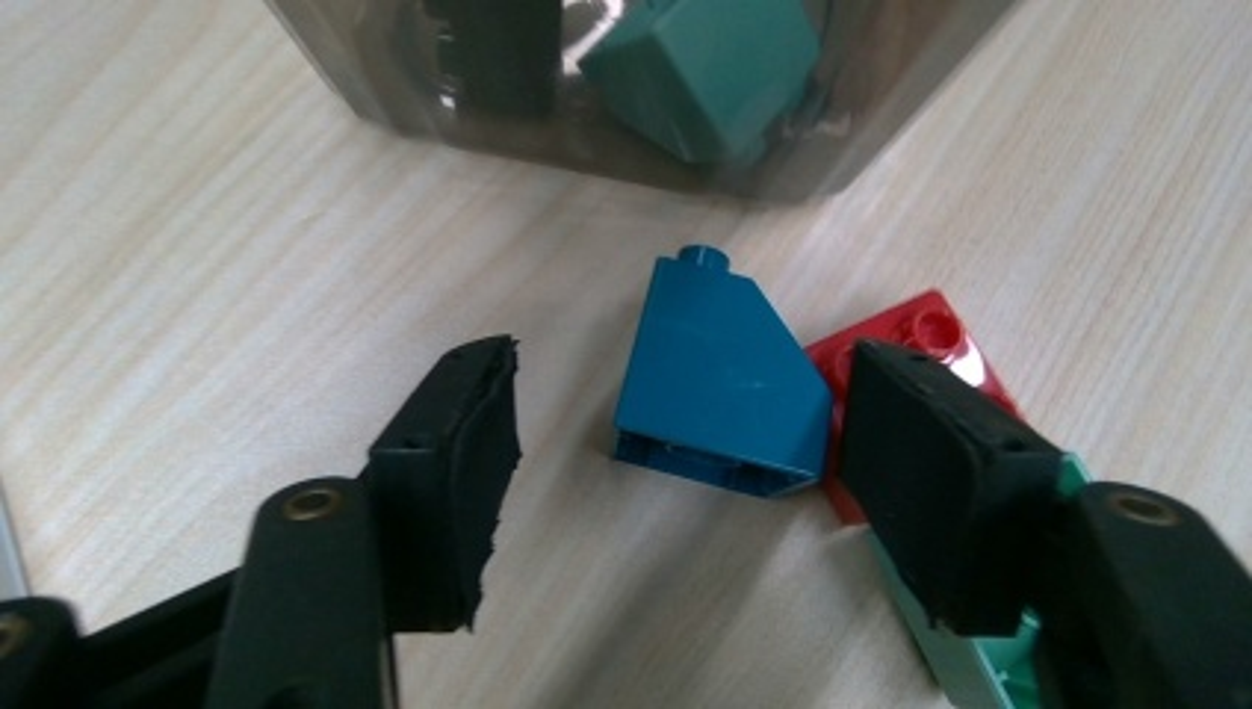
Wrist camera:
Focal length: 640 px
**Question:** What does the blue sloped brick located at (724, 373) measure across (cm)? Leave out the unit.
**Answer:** 3.1

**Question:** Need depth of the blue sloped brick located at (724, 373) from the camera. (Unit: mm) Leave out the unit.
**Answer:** 98

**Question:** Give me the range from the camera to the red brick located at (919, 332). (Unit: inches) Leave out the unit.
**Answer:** 4.0

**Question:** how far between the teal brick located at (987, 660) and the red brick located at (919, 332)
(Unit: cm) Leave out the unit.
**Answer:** 4.7

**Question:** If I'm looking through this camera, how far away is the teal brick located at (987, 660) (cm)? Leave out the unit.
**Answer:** 8.7

